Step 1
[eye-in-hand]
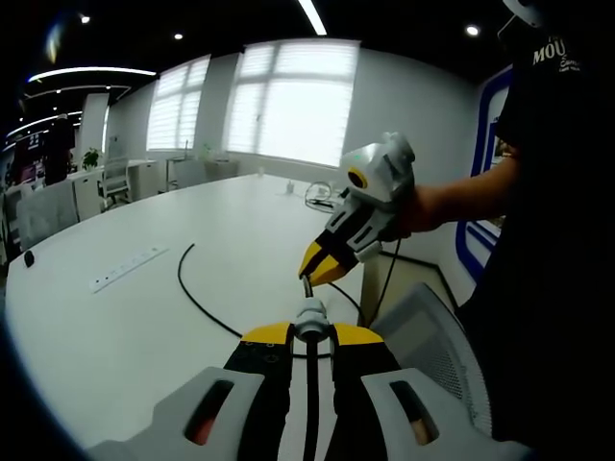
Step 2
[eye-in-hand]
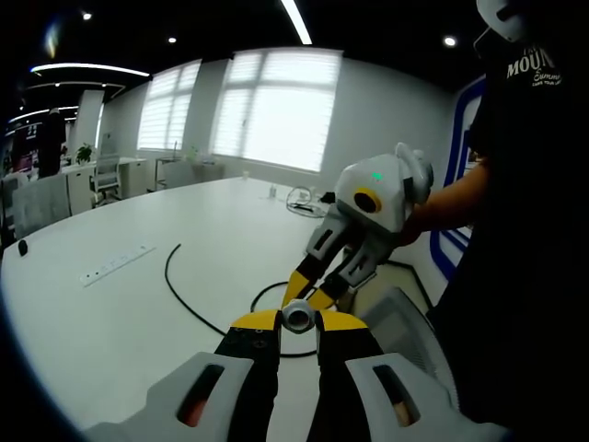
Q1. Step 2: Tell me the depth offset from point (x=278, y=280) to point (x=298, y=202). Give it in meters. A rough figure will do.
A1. That's about 0.9 m.

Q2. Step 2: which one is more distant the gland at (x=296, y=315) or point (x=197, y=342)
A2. I think point (x=197, y=342).

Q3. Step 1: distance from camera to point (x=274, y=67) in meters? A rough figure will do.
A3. 2.0 m from the camera.

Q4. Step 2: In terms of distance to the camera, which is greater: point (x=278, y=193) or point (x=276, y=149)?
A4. Point (x=276, y=149) is the more distant one.

